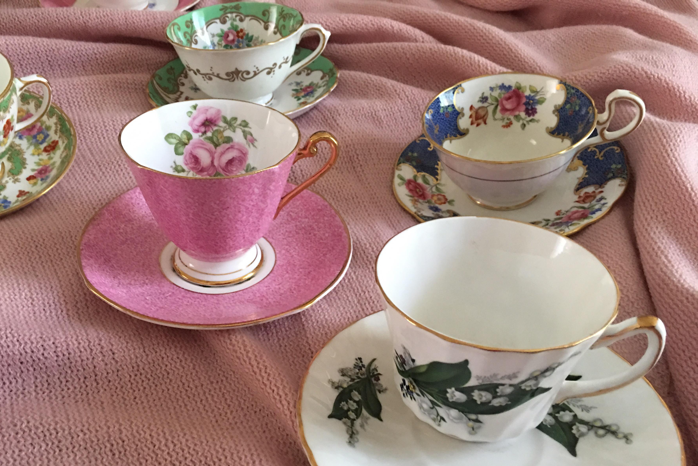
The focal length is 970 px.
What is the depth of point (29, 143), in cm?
57.3
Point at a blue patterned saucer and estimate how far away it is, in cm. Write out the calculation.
Location: (545, 210)
Endpoints: (392, 186), (623, 191)
Span in the image = sqrt((623 - 392)^2 + (191 - 186)^2) = 231 px
Physical span: about 12.7 cm
Depth = focal length * physical span / span in the image = 970 * 12.7 / 231 = 53.3 cm
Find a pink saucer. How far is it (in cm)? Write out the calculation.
Location: (172, 305)
Endpoints: (80, 267), (349, 260)
Span in the image = sqrt((349 - 80)^2 + (267 - 260)^2) = 269 px
Physical span: about 13.3 cm
Depth = focal length * physical span / span in the image = 970 * 13.3 / 269 = 48.0 cm
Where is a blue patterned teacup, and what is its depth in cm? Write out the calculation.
Location: (517, 133)
Endpoints: (434, 147), (644, 111)
Span in the image = sqrt((644 - 434)^2 + (147 - 111)^2) = 213 px
Physical span: about 12.3 cm
Depth = focal length * physical span / span in the image = 970 * 12.3 / 213 = 56.0 cm
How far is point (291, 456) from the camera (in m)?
0.409
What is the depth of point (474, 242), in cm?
42.6
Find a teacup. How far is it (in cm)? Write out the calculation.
Location: (499, 323)
Endpoints: (388, 304), (662, 349)
Span in the image = sqrt((662 - 388)^2 + (349 - 304)^2) = 278 px
Physical span: about 11.7 cm
Depth = focal length * physical span / span in the image = 970 * 11.7 / 278 = 40.8 cm
